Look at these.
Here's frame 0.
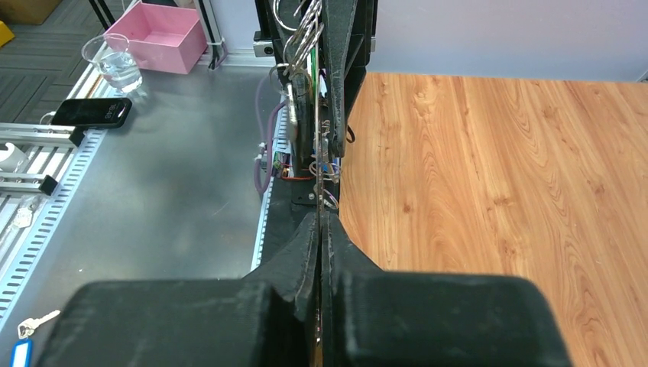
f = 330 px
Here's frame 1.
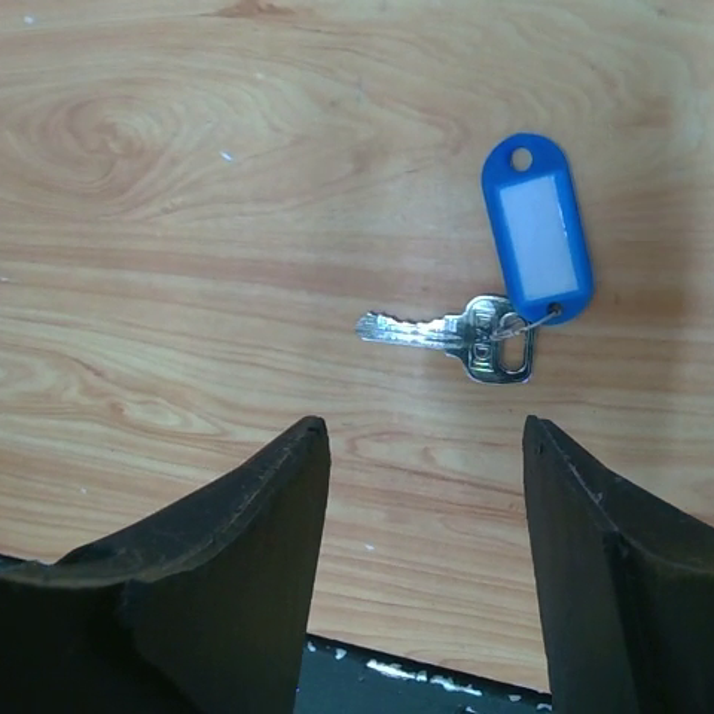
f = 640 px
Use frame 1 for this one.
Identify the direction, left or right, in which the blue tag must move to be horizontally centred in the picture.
left
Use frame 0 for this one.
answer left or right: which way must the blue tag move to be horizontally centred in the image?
right
